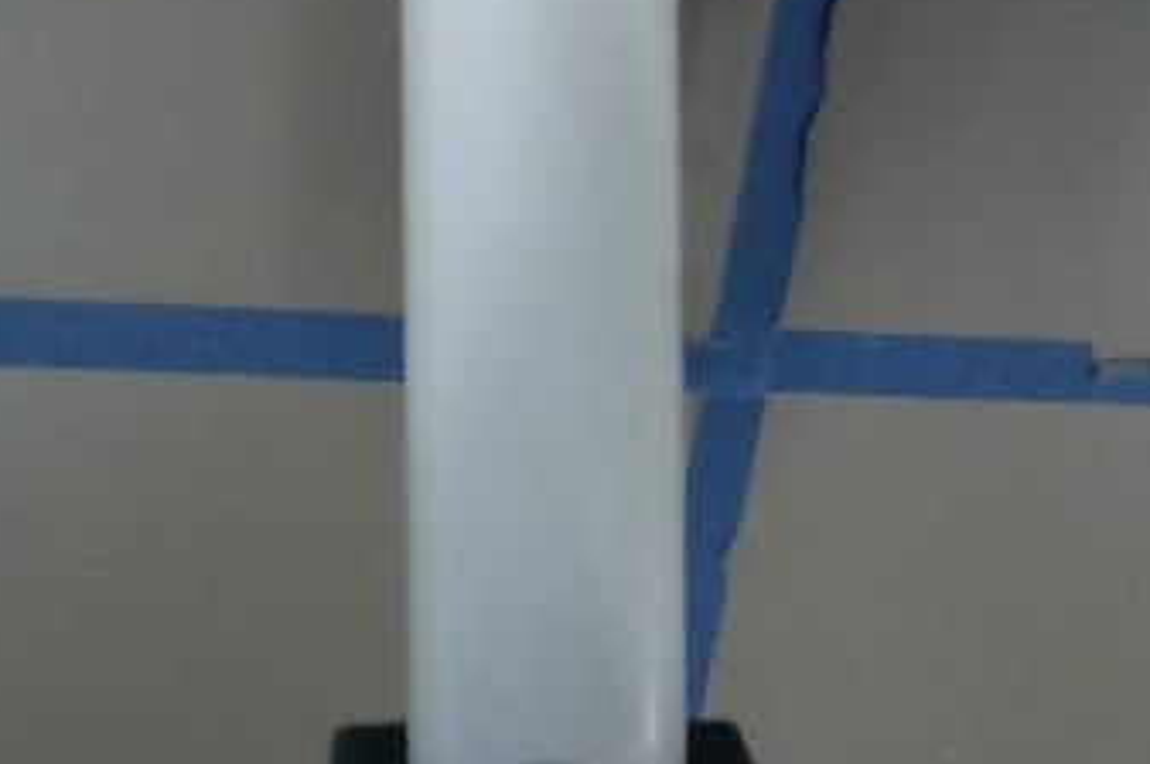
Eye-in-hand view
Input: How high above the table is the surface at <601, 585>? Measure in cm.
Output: 8 centimeters
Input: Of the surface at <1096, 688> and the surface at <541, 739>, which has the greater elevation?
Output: the surface at <541, 739>
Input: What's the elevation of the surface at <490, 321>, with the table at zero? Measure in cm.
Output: 7 centimeters
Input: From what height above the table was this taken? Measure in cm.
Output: 20 centimeters
